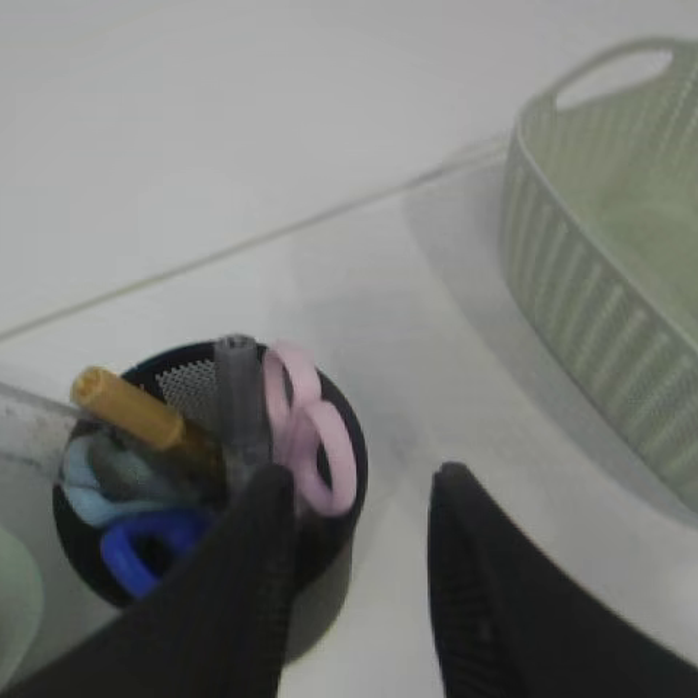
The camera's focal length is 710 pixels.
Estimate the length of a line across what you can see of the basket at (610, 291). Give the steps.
True size ~ 19.4 cm
Opposite edges: (656, 38), (656, 477)
Size in the image = 477 - 38 = 439 px
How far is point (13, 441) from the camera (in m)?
0.298
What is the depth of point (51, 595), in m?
0.271
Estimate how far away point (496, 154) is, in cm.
42.1
